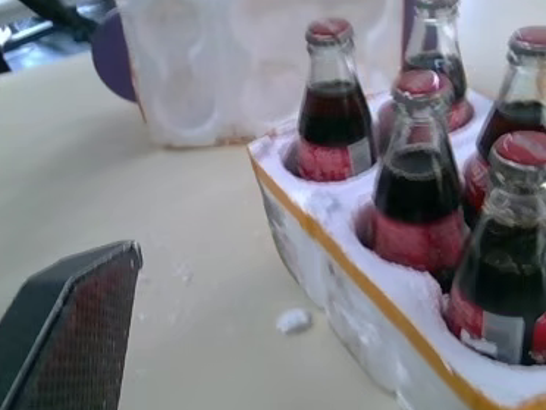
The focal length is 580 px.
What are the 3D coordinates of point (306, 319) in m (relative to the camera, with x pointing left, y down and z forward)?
(-0.023, 0.079, 0.398)

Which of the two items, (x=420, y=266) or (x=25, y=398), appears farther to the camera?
(x=420, y=266)

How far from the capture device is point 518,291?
236 millimetres

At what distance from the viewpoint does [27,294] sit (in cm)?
7.3

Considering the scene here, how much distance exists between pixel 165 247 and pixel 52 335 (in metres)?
0.42

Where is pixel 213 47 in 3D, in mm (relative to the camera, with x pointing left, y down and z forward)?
(54, -143, 533)

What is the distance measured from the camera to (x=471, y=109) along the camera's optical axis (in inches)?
16.19

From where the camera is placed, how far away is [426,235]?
0.986 feet

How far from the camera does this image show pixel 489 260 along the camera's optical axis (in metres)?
0.24

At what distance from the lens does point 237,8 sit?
515 mm

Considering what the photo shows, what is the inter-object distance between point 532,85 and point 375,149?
104mm

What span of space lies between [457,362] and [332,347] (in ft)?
0.48

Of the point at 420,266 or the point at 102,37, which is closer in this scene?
the point at 420,266

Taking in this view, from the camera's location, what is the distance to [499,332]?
24.4cm

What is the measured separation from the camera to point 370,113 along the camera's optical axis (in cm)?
37.5

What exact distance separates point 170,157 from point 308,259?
27.6cm

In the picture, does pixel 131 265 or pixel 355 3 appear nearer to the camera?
pixel 131 265

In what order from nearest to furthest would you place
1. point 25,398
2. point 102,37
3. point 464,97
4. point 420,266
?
1. point 25,398
2. point 420,266
3. point 464,97
4. point 102,37

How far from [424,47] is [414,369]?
21.3 centimetres

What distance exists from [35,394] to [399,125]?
0.844ft

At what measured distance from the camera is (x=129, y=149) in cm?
61.7

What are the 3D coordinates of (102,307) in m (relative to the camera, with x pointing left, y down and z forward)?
(0.024, 0.015, 0.081)

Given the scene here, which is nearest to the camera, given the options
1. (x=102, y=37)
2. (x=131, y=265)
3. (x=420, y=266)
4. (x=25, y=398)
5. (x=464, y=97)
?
(x=25, y=398)
